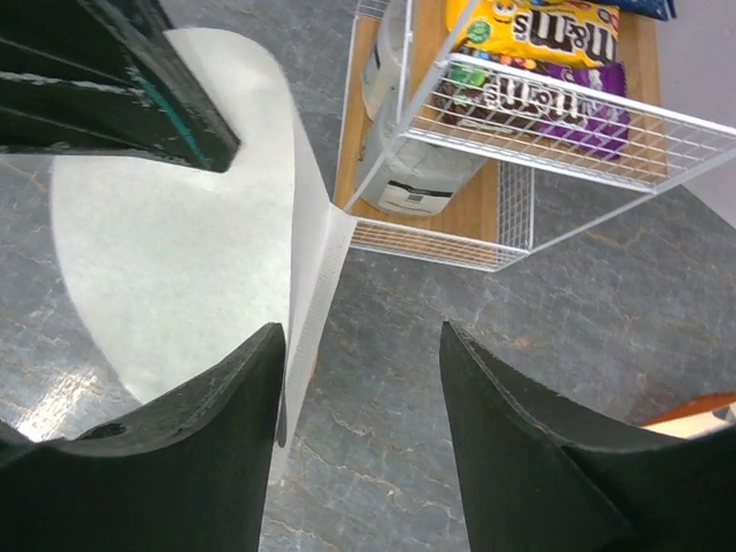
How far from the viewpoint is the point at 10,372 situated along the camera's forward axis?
44.4cm

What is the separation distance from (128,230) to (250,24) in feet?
1.71

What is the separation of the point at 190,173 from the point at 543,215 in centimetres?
53.5

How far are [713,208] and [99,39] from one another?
0.79m

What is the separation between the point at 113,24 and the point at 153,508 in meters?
0.10

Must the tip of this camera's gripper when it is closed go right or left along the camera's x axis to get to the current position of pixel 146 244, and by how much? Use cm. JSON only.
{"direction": "left", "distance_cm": 6.6}

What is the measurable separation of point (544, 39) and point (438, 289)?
296mm

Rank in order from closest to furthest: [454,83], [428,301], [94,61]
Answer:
1. [94,61]
2. [454,83]
3. [428,301]

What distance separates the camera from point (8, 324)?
0.45m

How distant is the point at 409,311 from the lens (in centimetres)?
54.3

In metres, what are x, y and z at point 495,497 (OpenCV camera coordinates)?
(0.023, 0.041, 0.090)

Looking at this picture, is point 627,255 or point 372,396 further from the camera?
point 627,255

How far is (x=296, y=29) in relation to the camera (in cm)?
59.5

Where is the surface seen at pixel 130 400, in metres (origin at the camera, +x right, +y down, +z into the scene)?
(-0.221, 0.117, 0.460)

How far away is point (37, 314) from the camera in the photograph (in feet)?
1.51

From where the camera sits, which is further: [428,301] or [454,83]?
[428,301]

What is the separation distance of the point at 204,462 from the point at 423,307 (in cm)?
47.9

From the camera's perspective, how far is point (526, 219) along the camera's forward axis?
52.2 centimetres

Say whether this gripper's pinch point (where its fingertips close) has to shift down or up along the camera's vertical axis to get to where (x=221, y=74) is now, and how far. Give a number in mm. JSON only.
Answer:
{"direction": "up", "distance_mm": 74}

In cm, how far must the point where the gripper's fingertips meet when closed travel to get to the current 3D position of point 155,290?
6.6

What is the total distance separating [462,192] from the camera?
58.0 centimetres

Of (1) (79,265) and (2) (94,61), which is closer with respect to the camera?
(2) (94,61)

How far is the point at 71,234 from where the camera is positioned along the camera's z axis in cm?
14.6

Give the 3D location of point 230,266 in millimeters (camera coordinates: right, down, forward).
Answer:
(-44, -3, 159)

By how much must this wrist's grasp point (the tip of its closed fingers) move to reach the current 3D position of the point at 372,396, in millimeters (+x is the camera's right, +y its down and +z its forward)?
(6, 106, 363)

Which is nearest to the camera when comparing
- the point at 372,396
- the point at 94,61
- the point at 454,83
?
the point at 94,61

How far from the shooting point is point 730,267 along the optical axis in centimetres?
66.2
